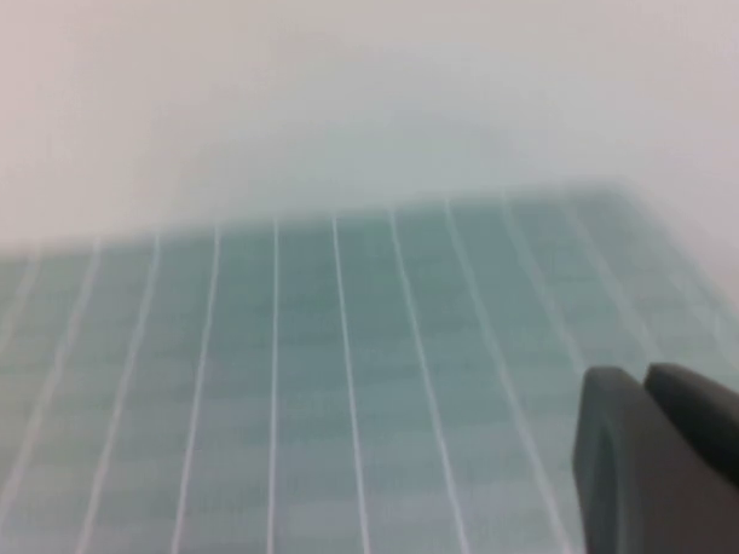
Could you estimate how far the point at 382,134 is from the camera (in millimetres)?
590

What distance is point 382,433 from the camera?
43.6 cm

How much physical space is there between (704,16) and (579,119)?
0.374ft

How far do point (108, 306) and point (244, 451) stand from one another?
0.654 ft

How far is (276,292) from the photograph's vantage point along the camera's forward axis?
1.849ft

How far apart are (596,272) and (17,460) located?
419 millimetres

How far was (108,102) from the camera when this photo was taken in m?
0.550

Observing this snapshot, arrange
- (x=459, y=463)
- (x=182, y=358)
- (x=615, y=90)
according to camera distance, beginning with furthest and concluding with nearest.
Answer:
1. (x=615, y=90)
2. (x=182, y=358)
3. (x=459, y=463)

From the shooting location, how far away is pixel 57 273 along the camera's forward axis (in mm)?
602

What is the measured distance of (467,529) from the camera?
1.239 ft

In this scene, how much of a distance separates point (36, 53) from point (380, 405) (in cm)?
35.1

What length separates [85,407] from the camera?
0.467m

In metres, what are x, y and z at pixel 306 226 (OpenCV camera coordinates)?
(-0.054, -0.043, 0.627)

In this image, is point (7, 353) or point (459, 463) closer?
point (459, 463)

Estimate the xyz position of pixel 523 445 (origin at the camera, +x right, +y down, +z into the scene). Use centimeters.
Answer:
(8.8, 9.7, 42.3)

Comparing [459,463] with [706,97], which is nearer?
[459,463]

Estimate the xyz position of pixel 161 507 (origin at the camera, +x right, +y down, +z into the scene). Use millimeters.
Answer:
(-114, 126, 399)

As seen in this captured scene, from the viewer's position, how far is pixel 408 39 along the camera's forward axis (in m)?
0.552

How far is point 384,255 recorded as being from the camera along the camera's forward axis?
598 mm

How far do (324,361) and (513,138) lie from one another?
253mm

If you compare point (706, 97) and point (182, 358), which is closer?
point (182, 358)

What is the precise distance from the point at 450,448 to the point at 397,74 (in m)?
0.293

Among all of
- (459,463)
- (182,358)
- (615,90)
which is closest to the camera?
(459,463)
